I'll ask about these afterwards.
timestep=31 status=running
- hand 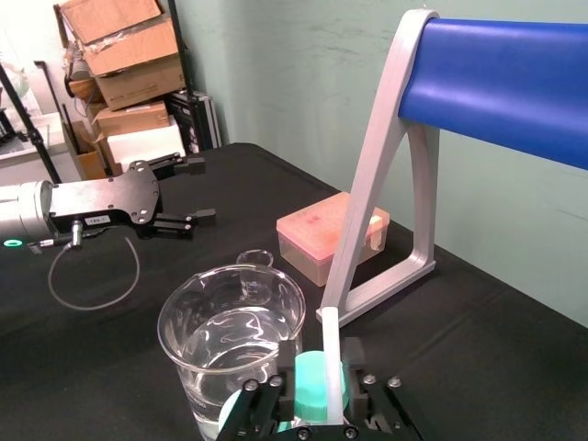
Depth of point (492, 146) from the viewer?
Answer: 0.643 m
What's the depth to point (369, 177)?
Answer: 0.297 m
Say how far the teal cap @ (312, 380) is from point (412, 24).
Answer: 0.242 m
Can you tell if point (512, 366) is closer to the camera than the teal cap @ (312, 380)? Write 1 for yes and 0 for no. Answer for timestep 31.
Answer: 0
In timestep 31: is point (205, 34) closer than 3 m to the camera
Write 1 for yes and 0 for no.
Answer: 1
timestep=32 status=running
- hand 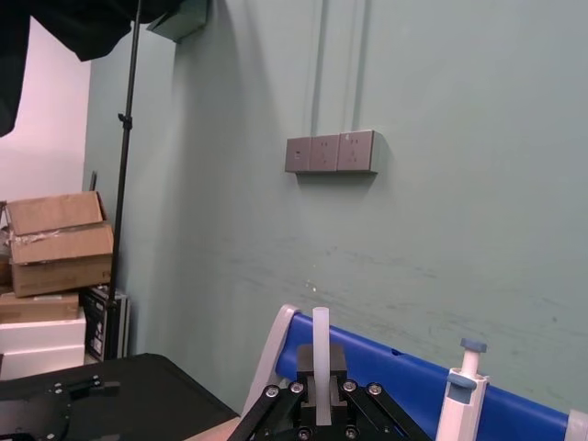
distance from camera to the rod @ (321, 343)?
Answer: 0.157 m
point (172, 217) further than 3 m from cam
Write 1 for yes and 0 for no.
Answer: 0
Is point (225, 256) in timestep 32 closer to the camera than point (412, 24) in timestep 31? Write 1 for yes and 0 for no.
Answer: 0
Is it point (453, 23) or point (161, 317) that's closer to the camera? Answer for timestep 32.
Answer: point (453, 23)
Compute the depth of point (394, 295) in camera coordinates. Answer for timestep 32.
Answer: 0.744 m
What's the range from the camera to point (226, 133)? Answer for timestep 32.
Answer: 1.197 m
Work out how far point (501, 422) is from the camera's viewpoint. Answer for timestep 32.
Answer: 0.262 m
